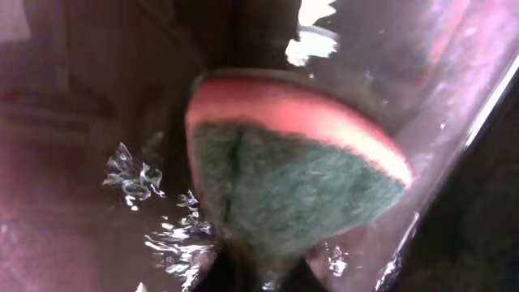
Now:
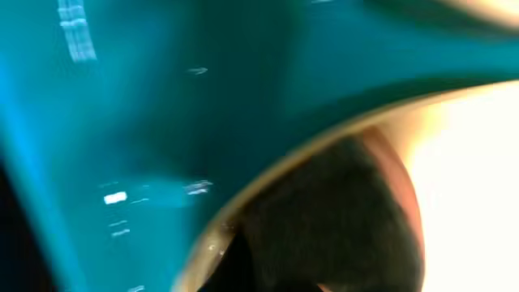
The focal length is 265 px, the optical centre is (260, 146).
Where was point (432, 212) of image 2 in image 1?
out of view
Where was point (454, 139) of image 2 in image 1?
out of view
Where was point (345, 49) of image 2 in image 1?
out of view
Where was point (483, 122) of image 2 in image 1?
out of view
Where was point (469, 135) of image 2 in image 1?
out of view
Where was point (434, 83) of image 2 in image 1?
out of view
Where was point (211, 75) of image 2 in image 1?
out of view
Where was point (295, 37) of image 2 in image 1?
out of view
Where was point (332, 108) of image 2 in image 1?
out of view
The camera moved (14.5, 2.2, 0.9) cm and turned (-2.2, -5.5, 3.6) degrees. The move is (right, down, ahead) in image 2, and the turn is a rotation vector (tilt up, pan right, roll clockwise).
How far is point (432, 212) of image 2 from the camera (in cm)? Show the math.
Match in image 1: out of view, so can't triangulate
Estimated depth ~ 11.0 cm
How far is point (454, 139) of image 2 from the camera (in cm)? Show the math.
Match in image 1: out of view, so can't triangulate
Estimated depth ~ 9.8 cm
